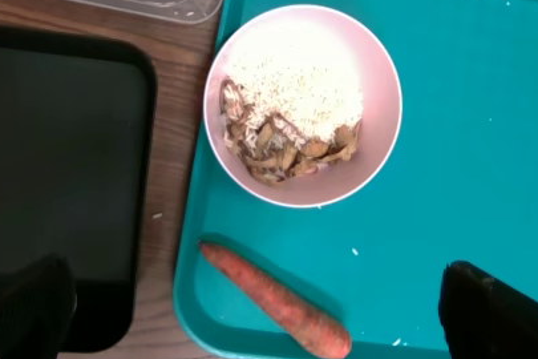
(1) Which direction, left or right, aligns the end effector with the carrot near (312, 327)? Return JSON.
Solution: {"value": "right"}
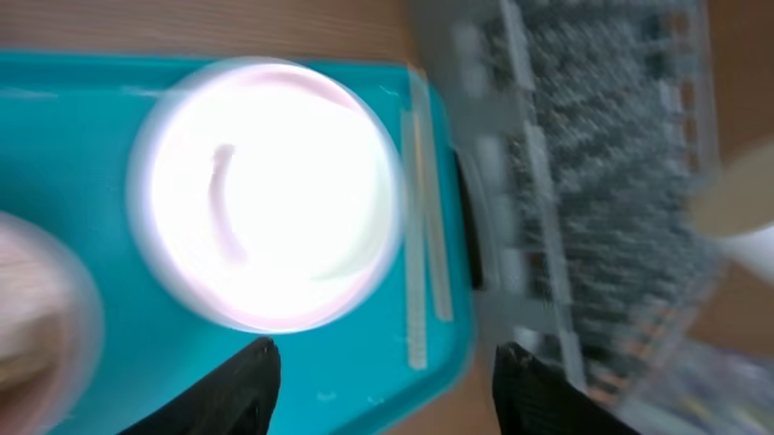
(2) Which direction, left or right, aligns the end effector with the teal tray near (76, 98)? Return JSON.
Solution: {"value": "left"}
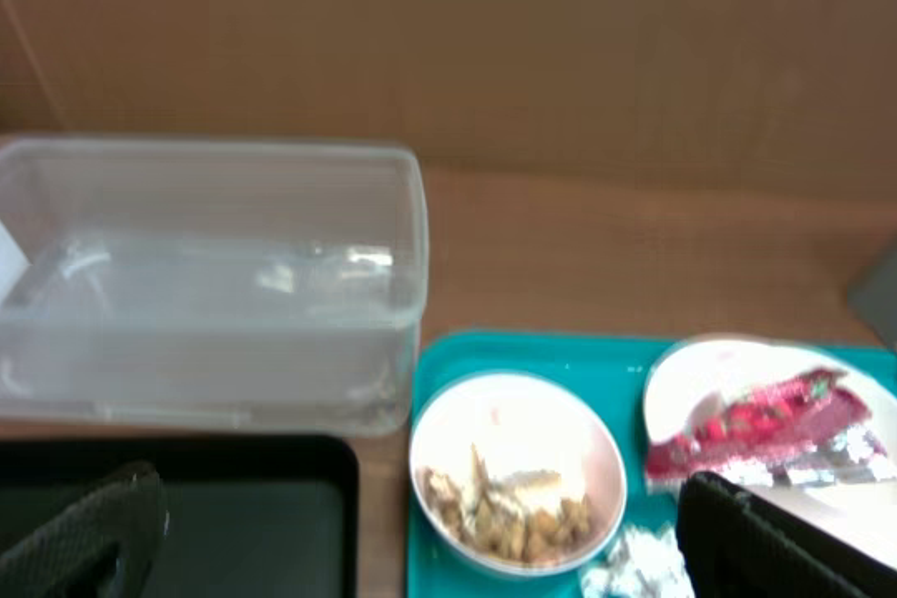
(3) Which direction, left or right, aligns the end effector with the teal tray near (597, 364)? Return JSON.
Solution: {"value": "right"}
